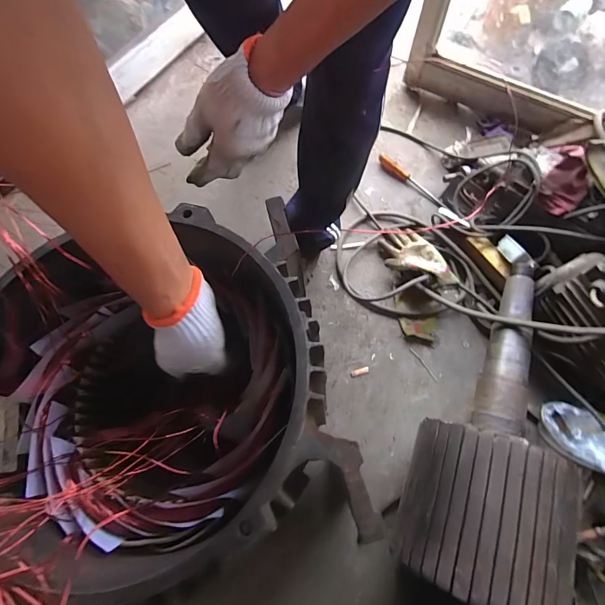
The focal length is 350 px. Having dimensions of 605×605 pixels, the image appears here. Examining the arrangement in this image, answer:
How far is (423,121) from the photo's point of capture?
3.471ft

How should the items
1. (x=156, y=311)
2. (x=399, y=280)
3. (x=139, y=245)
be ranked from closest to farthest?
(x=139, y=245) < (x=156, y=311) < (x=399, y=280)

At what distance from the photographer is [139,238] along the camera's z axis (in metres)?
0.282

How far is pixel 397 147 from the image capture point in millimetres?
1000

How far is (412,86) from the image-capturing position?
1073mm

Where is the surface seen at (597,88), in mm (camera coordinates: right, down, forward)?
(754, -548, 889)

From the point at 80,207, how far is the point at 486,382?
2.142 ft

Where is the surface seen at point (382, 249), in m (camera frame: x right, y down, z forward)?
(0.201, -0.133, 0.884)

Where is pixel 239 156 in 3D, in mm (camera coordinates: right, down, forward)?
(-70, -164, 397)

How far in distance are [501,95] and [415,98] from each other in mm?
239

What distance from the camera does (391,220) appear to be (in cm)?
91.6

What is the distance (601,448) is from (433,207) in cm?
61.6

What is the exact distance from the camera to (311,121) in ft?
1.873

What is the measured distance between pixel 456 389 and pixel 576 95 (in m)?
0.854

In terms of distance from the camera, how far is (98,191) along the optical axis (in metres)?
0.251

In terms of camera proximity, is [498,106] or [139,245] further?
[498,106]

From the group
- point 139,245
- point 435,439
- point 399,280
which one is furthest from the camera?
point 399,280

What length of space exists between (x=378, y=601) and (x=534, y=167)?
2.928 feet

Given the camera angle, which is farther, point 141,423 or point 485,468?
point 485,468

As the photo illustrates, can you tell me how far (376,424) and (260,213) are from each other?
23.08 inches

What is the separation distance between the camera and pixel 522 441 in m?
0.502

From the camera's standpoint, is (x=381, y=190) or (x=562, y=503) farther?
(x=381, y=190)

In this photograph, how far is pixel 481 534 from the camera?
0.456 meters
